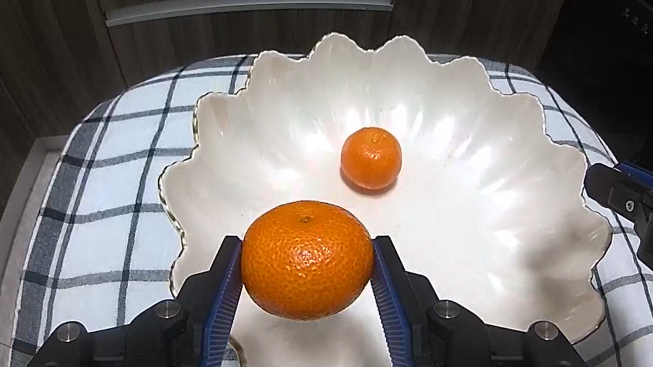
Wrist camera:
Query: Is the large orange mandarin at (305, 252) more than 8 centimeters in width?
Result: No
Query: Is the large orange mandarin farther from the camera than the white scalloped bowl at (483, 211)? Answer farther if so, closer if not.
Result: Closer
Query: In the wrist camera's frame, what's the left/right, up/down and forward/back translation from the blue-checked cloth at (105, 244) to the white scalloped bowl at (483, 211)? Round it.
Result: 28 centimeters to the right; 2 centimeters up; 3 centimeters forward
